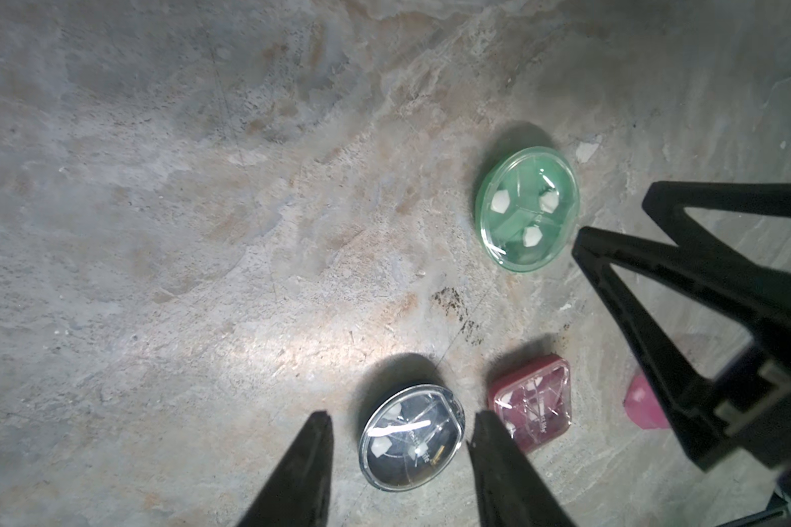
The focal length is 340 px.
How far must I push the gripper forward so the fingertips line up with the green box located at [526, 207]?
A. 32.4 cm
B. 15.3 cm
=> B. 15.3 cm
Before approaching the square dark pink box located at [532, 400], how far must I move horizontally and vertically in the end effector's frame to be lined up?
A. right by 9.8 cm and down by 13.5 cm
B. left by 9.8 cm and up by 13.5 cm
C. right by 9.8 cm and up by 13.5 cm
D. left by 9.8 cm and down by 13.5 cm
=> A. right by 9.8 cm and down by 13.5 cm
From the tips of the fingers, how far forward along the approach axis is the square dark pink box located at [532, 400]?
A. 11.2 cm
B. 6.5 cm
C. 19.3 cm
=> A. 11.2 cm
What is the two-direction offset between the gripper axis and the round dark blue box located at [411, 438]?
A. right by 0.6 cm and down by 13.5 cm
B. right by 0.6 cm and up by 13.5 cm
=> A. right by 0.6 cm and down by 13.5 cm
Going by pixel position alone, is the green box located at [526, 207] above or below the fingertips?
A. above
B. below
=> A. above
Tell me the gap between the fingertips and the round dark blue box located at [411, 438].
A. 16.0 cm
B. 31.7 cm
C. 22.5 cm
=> A. 16.0 cm
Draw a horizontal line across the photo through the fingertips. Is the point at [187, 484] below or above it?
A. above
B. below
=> B. below
